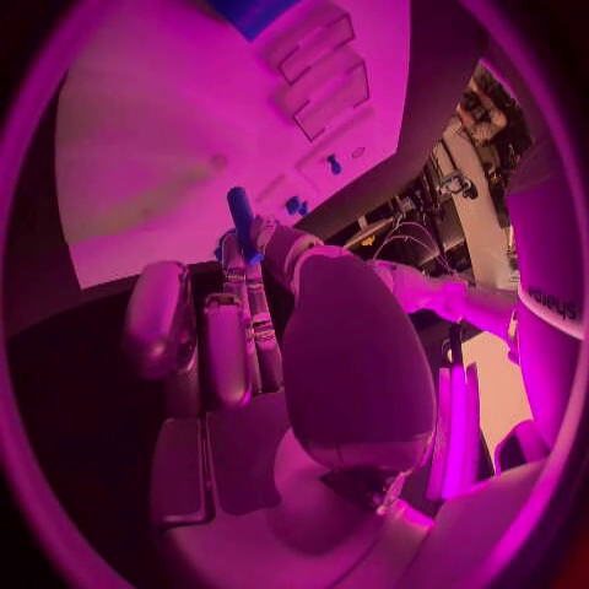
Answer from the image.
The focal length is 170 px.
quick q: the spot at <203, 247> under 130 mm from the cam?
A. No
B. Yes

A.

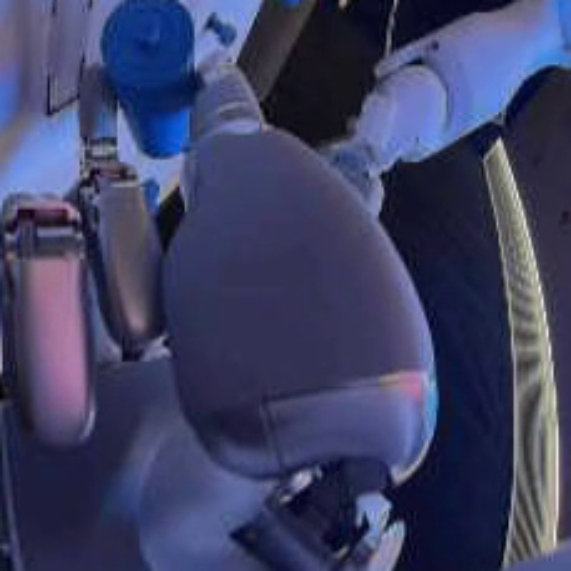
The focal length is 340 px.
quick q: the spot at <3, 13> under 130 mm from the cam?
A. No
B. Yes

B.

